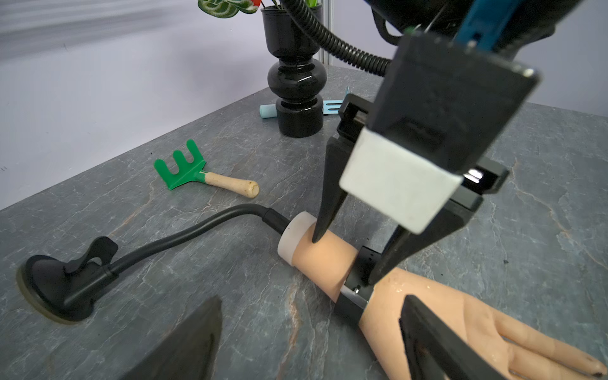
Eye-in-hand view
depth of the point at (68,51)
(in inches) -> Estimated at 13.3 inches.
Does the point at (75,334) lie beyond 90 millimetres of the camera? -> yes
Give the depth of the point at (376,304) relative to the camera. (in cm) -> That's 15.8 centimetres.
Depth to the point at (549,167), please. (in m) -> Its depth is about 0.310 metres.
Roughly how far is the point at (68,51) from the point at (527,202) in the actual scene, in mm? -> That's roughly 694 millimetres.
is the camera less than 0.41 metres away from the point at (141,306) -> yes
